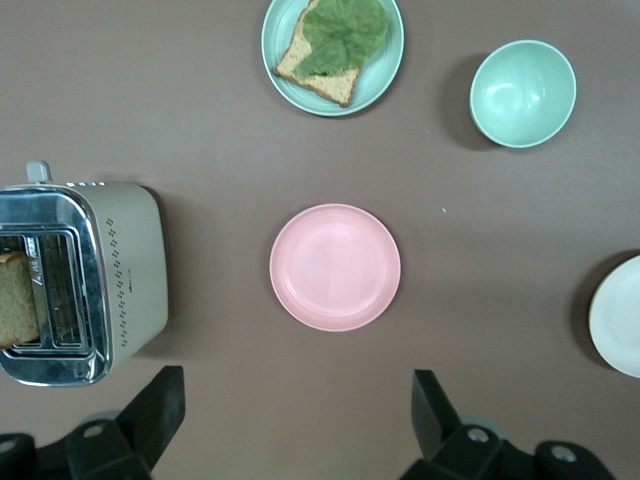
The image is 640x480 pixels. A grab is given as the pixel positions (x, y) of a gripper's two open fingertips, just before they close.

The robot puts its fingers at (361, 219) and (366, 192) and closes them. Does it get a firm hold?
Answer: No

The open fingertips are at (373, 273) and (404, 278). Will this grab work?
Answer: Yes

